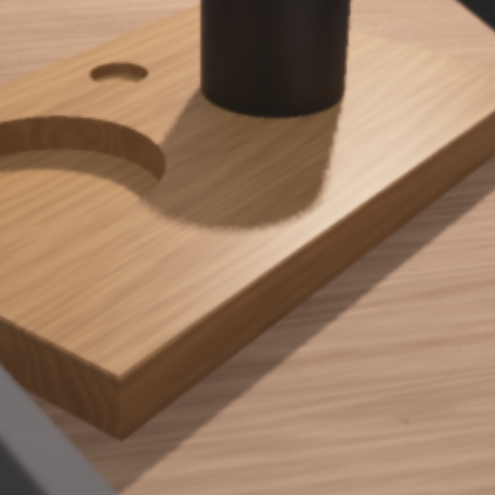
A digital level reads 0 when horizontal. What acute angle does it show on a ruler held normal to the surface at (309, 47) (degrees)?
Around 0°.
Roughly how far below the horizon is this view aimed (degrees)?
Around 31°.
